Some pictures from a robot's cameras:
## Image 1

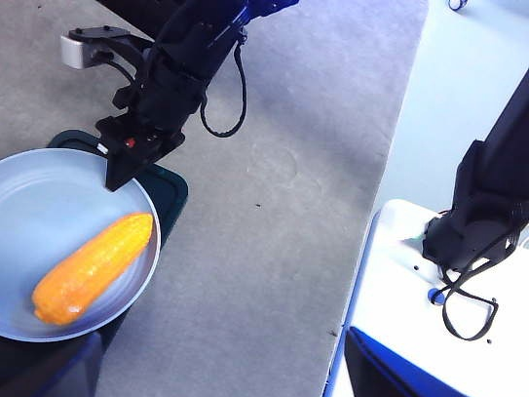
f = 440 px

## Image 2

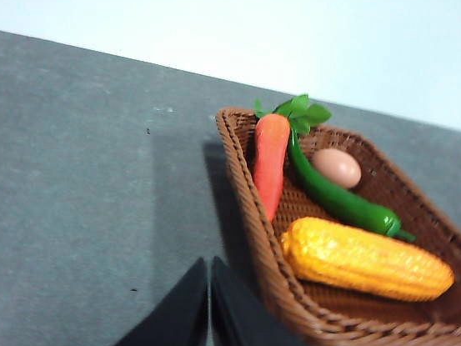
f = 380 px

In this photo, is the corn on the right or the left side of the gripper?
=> right
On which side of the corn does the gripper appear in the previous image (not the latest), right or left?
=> right
